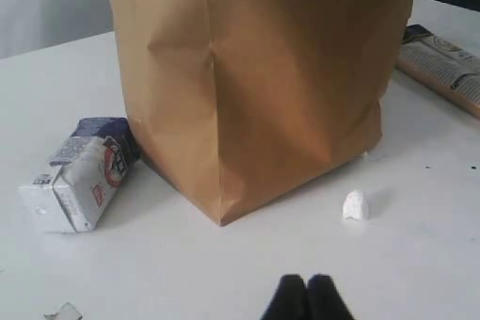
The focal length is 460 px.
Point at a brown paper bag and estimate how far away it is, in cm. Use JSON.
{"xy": [254, 79], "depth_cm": 31.0}
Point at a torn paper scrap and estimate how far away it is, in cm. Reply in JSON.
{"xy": [356, 210], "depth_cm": 38.1}
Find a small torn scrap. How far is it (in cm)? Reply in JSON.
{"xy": [68, 318], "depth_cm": 30.0}
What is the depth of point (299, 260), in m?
0.341
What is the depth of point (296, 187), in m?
0.409
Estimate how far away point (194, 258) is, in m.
0.342
